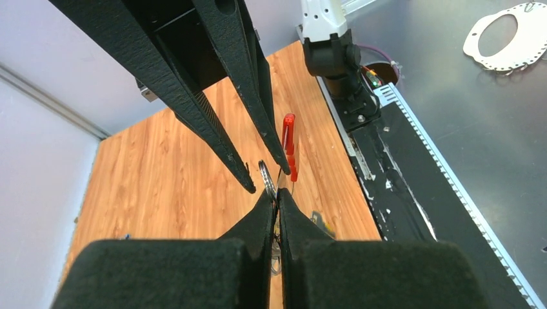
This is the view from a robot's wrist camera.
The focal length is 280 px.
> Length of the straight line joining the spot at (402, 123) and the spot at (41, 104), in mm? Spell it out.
Nine hundred fifty-two millimetres.
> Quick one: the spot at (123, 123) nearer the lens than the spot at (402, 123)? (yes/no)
No.
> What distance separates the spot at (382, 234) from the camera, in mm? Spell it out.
Four hundred nine millimetres.
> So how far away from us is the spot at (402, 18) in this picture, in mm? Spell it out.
Six hundred twenty-two millimetres.
